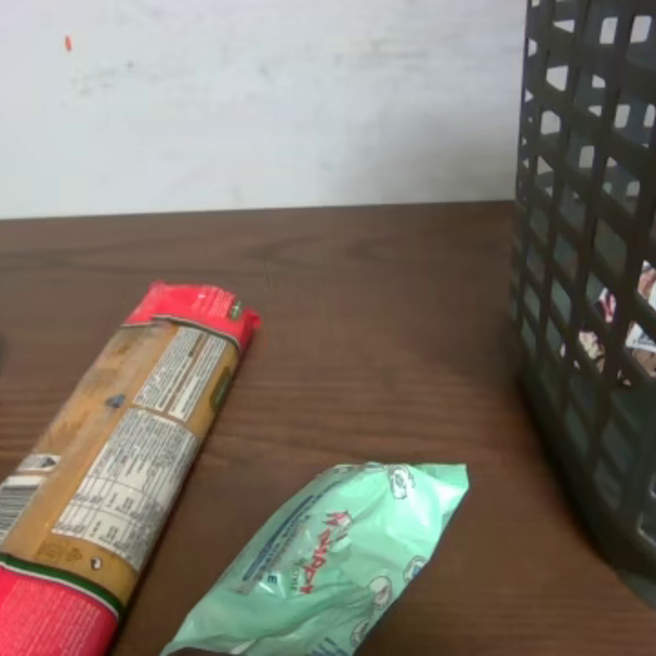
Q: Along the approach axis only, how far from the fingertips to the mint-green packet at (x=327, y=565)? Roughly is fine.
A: 0.09 metres
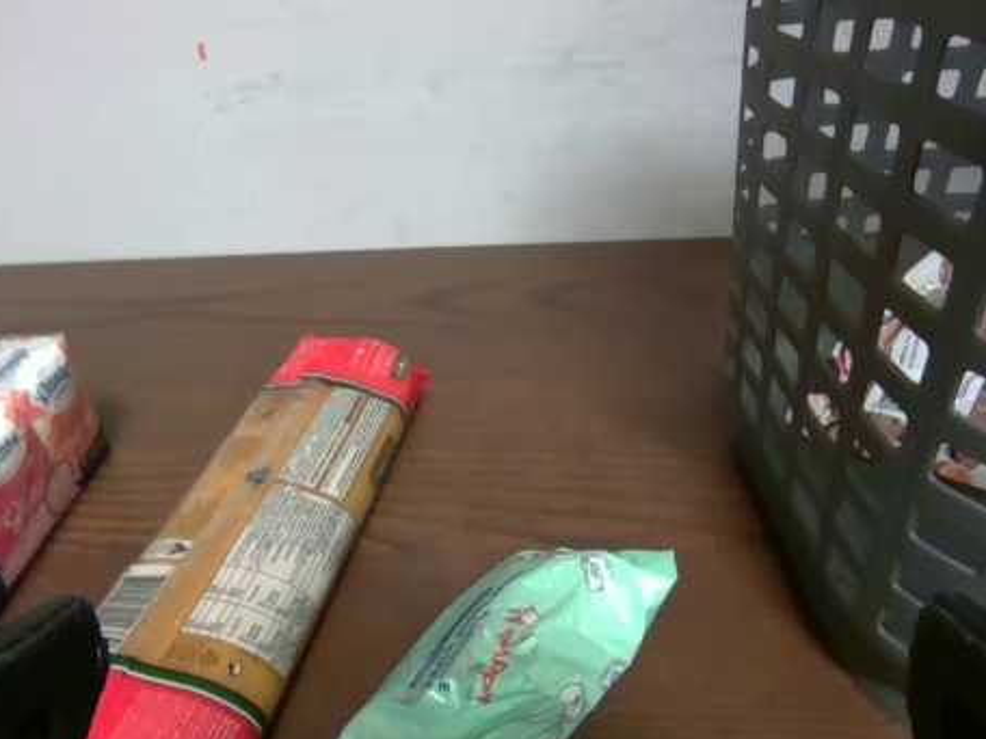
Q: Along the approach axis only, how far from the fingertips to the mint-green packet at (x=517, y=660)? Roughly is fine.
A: 0.09 metres
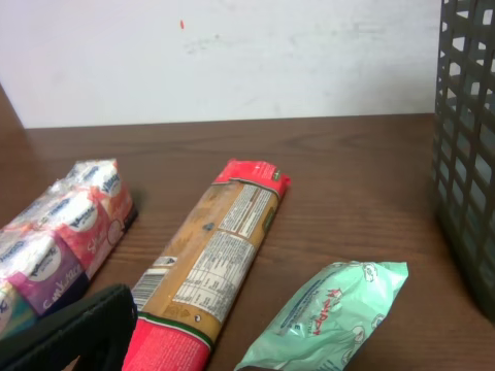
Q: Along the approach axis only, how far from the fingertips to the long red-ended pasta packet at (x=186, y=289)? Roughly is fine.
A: 0.13 metres
